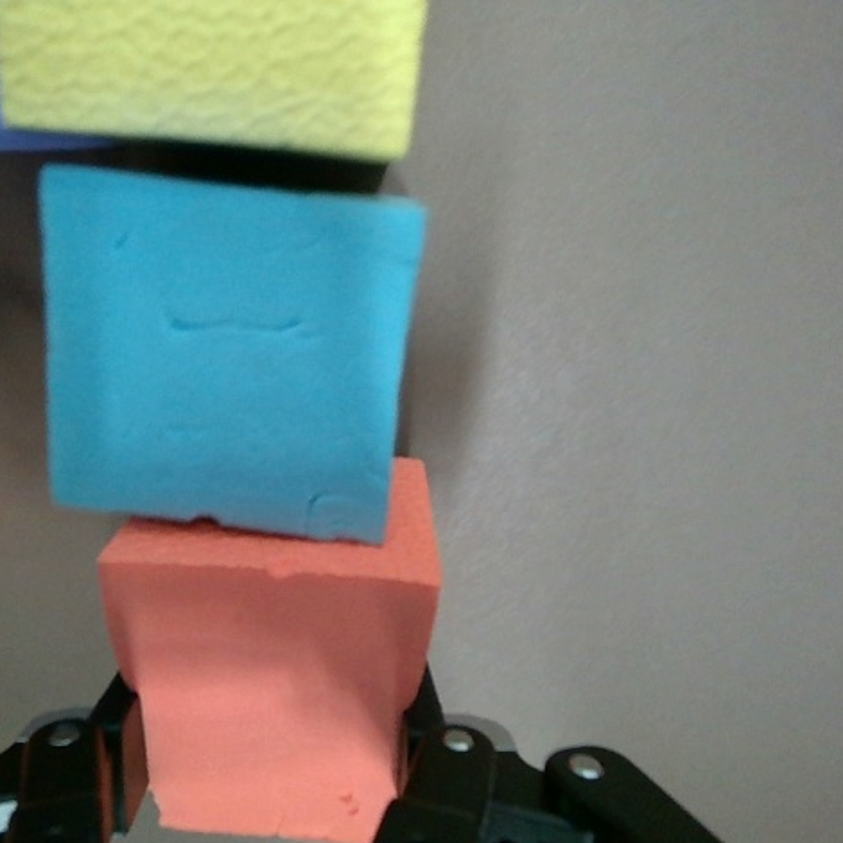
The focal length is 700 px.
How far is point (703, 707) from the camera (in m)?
0.20
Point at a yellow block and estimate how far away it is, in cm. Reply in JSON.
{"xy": [311, 76], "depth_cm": 9.5}
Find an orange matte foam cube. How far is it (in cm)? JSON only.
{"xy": [271, 653], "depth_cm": 12.1}
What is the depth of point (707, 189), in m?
0.15
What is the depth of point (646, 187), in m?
0.15
